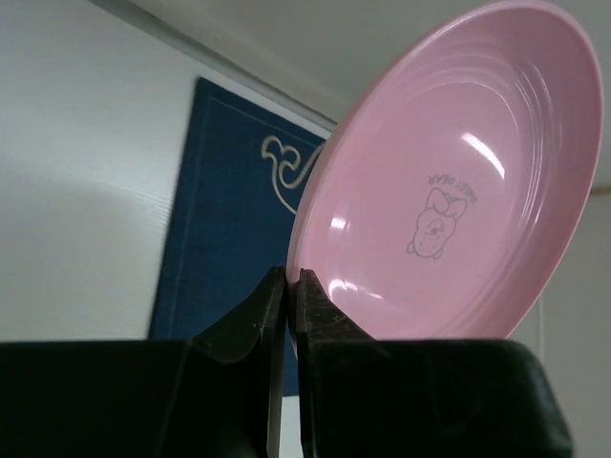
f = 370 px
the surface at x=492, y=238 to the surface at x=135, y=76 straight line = 37.1 centimeters
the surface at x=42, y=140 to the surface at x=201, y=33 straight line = 20.7 centimeters
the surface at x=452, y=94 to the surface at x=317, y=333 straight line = 12.3 centimeters
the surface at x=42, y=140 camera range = 33.1 centimeters
